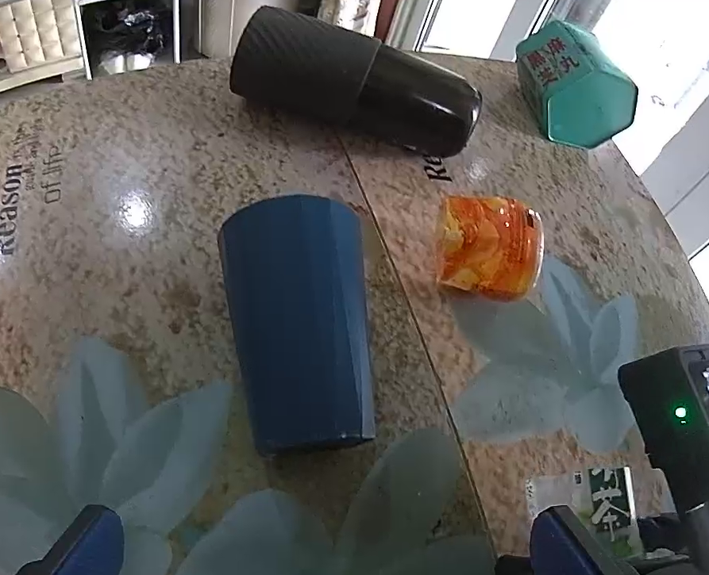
What's the distance from my viewpoint to the surface at (x=422, y=180)? Round it.
37 centimeters

between the surface at (x=96, y=419) and the orange jar located at (x=492, y=249) which is further from camera
The orange jar located at (x=492, y=249)

closer one? the blue cup located at (x=297, y=320) / the surface at (x=618, y=211)
The blue cup located at (x=297, y=320)

